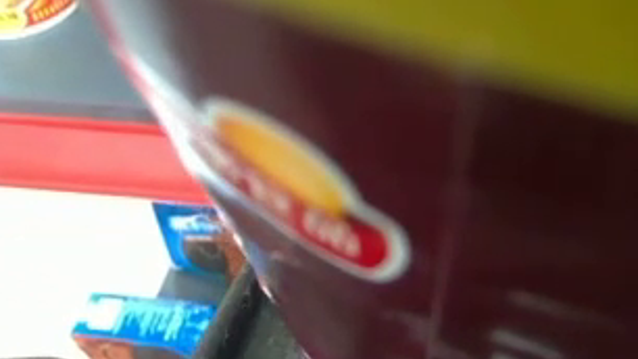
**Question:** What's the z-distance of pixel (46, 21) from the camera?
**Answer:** Its depth is about 0.407 m.

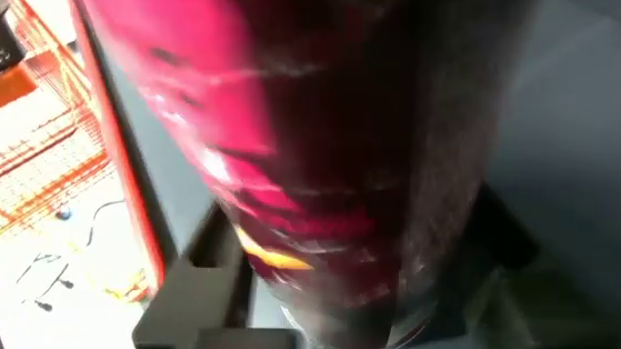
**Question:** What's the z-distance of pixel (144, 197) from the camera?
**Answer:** Its depth is about 0.215 m.

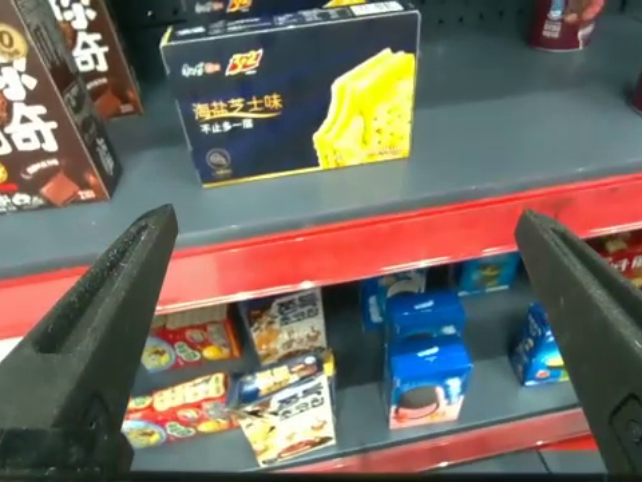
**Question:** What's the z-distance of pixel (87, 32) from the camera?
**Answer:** Its depth is about 0.371 m.

